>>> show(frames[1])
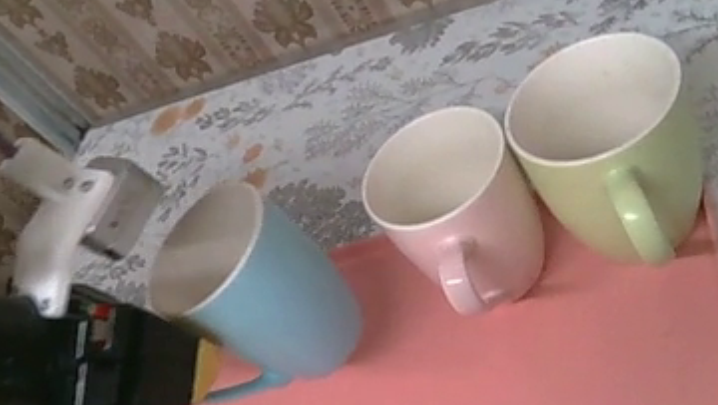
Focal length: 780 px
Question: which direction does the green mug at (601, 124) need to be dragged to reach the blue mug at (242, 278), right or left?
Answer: Left

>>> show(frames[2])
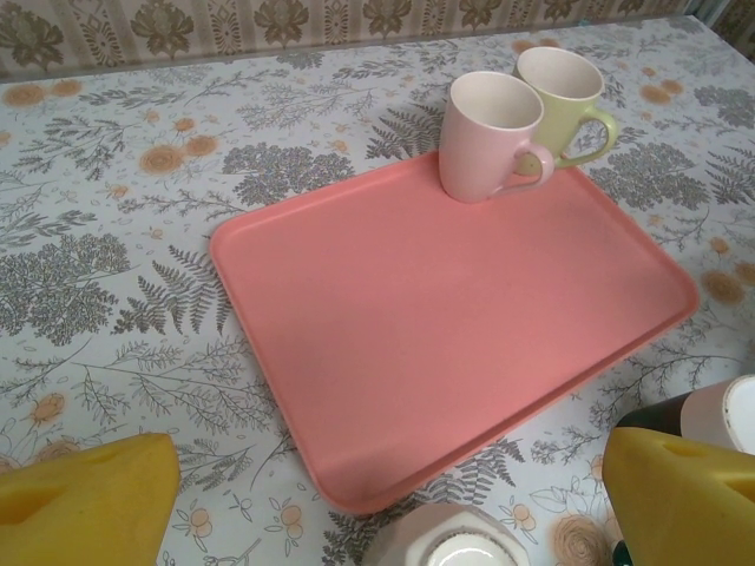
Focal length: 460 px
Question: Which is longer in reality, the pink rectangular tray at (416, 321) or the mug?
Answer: The pink rectangular tray

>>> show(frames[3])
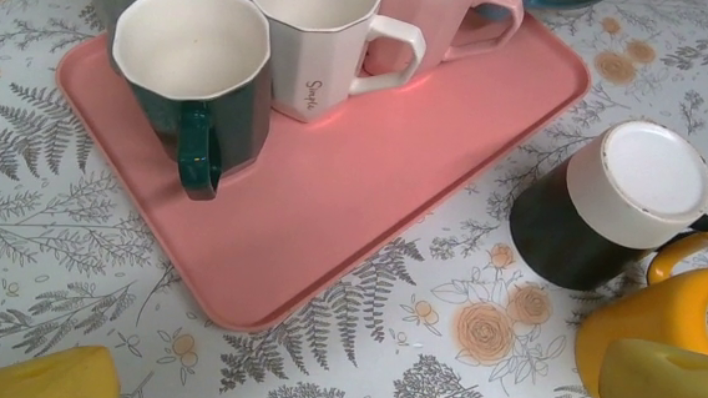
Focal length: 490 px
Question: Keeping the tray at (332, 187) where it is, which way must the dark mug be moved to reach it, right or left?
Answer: Left

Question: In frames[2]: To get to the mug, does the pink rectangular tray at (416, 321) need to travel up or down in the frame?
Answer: Up

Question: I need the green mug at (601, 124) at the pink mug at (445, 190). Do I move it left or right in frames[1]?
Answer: Left

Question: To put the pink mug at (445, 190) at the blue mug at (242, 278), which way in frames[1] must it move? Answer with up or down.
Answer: Down

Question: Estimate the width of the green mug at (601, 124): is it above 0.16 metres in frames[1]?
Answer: No

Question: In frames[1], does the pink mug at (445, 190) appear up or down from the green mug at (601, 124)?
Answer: Down

